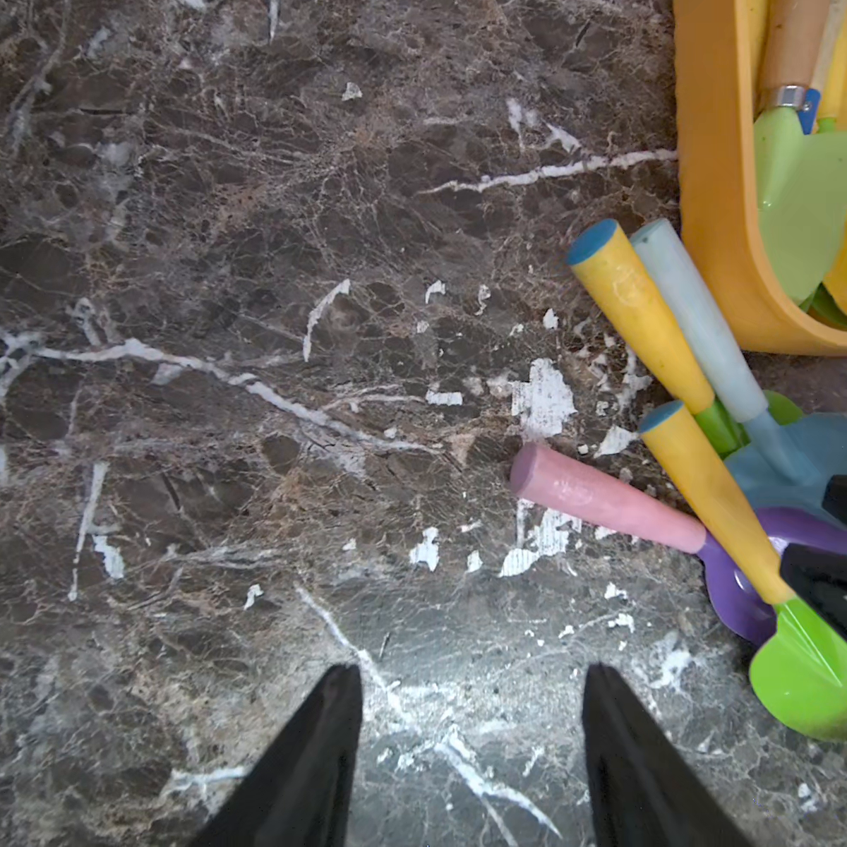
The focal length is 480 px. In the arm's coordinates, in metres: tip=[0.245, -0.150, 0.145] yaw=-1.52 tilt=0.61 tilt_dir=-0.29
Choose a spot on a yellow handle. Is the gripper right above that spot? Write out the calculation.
Yellow handle: pixel (673, 436)
Spot straight below the gripper: (408, 566)
Offset right in the image ~ 0.121 m
Offset up in the image ~ 0.057 m
Image right, in the arm's axes = (cos(yaw), sin(yaw)) = (cos(-1.52), sin(-1.52)) = (0.051, -0.999)
Image up, in the arm's axes = (-sin(yaw), cos(yaw)) = (0.999, 0.051)
Move = offset right * image right + offset up * image up = 0.121 * (0.051, -0.999) + 0.057 * (0.999, 0.051) = (0.063, -0.118) m
Goal = tip + move = (0.245, -0.150) + (0.063, -0.118) = (0.308, -0.268) m
Length of the move = sqrt(0.063**2 + (-0.118)**2) = 0.134 m
Lined up (within 0.02 m)? 0.134 >= 0.02, so no
